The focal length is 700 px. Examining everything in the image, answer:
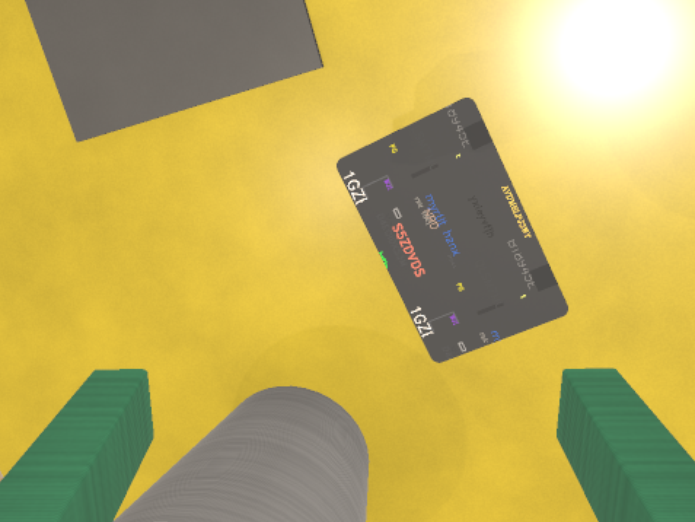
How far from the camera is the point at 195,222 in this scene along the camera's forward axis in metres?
0.269

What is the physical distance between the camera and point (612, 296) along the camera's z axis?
24.7cm

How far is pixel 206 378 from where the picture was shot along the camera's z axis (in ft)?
0.943

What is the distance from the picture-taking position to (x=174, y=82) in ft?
0.824

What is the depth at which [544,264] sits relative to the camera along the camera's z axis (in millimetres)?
247

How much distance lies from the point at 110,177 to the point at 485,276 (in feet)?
0.487

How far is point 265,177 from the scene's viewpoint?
258mm

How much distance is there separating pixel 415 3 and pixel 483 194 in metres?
0.069

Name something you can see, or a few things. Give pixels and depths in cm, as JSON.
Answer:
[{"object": "cup", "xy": [254, 502], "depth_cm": 19.4}, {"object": "card", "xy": [452, 232], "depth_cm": 25.0}]

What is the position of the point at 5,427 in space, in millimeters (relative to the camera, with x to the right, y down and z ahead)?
(-153, 75, 314)

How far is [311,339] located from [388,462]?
0.060 meters

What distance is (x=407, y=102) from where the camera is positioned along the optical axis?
9.49 inches

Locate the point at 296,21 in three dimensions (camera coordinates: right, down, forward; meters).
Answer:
(-0.018, -0.082, 0.237)

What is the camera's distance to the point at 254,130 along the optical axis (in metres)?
0.254
